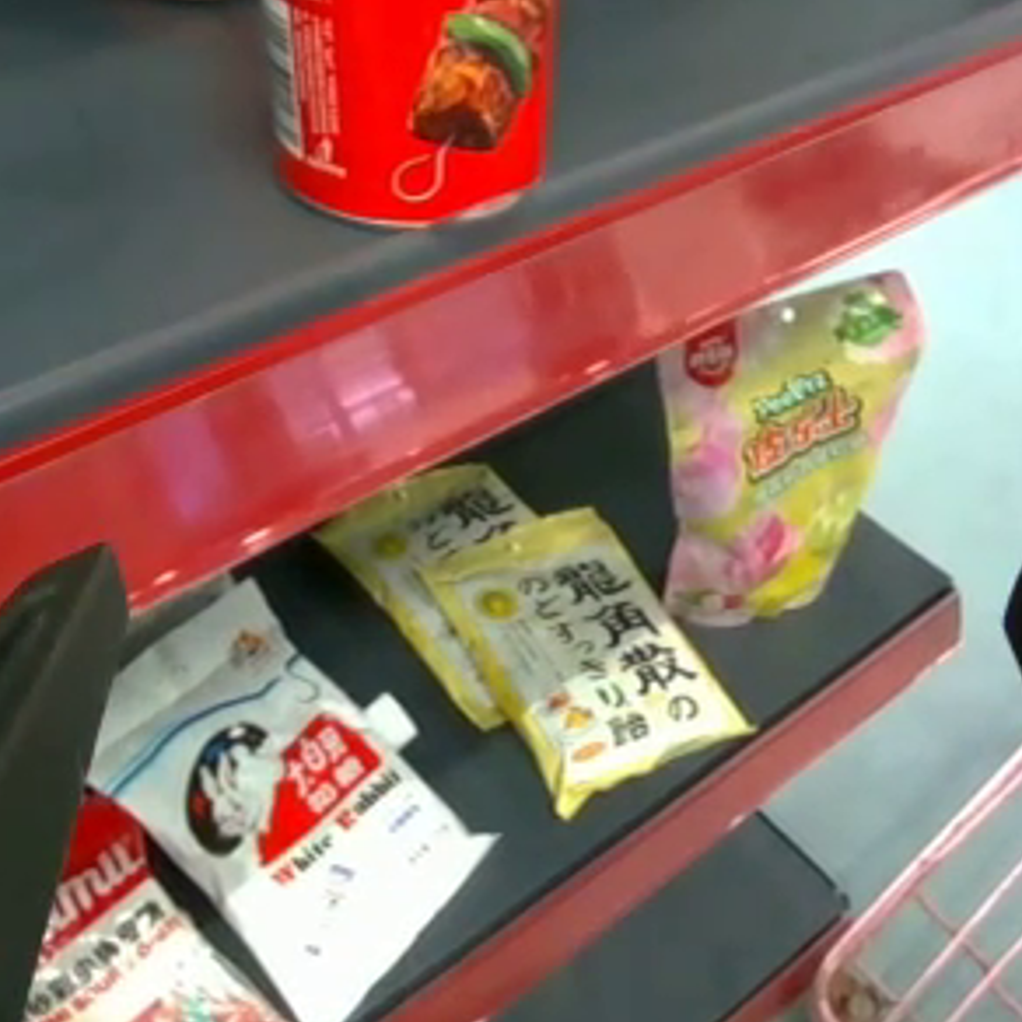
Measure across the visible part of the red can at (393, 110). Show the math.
Physical size ~ 6.2 cm
Edge pixels: (274, 110), (547, 110)
Apparent size = 547 - 274 = 273 px
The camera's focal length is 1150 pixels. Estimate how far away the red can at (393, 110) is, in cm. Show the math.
Distance from the camera = focal length * physical size / apparent size = 1150 * 6.2 / 273 = 26.1 cm
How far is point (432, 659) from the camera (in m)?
0.70
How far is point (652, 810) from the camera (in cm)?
66.1
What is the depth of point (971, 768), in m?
1.28
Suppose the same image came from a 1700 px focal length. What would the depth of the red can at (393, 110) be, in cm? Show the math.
Distance from the camera = focal length * physical size / apparent size = 1700 * 6.2 / 273 = 38.6 cm
